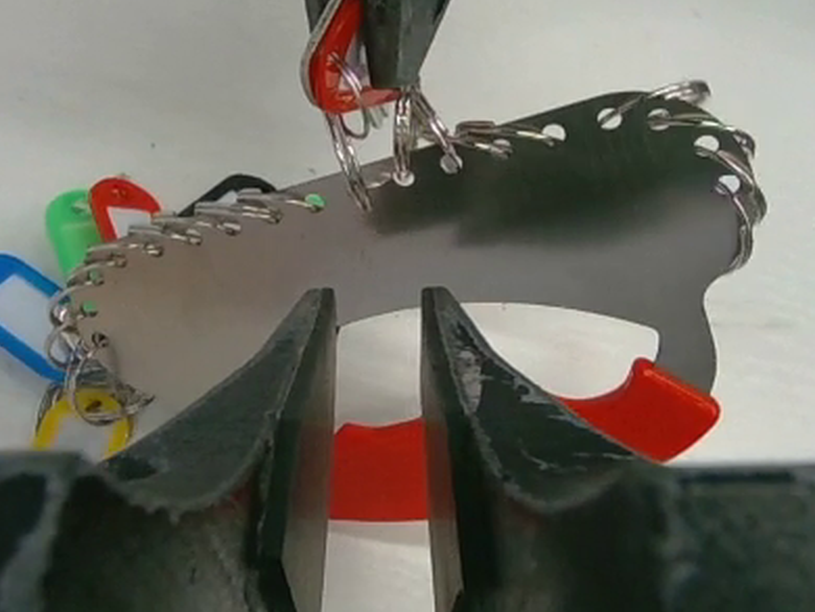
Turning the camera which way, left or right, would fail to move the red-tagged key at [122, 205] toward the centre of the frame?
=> Right
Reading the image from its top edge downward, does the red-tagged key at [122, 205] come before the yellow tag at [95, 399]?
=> Yes
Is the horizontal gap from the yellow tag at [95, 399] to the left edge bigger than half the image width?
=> No
